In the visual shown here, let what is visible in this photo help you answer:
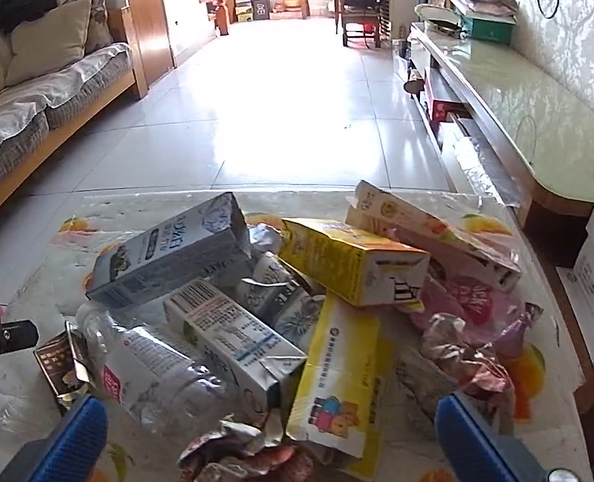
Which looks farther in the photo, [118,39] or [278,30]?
[278,30]

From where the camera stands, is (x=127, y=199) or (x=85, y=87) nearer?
(x=127, y=199)

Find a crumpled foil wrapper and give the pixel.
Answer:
[242,467]

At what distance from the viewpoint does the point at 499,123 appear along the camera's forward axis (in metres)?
0.752

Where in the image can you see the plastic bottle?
[149, 371]

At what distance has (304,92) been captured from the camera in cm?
204.1

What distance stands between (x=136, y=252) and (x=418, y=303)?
0.224 metres

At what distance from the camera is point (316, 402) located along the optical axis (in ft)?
0.685

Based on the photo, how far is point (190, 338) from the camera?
263 mm

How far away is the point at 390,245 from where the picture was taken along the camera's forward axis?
10.45 inches

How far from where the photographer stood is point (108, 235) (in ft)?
1.400

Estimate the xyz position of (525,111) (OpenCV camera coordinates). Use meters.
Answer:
(0.540, -0.317, 0.816)

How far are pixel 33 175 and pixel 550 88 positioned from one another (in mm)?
2043

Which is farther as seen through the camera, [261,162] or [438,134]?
[261,162]

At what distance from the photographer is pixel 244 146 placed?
5.138ft

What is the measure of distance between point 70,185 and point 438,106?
1.384 m

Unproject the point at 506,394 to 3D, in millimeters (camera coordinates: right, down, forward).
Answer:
(126, 87, 205)

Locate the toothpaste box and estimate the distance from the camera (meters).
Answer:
(172, 255), 0.292 meters

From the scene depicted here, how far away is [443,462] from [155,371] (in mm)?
193

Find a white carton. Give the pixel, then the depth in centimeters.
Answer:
(235, 341), 24.6 centimeters

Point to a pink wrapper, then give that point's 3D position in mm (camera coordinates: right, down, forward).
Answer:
(471, 298), at (141, 44, 304)

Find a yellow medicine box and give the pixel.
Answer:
(345, 394)

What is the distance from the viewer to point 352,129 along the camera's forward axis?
5.409 ft
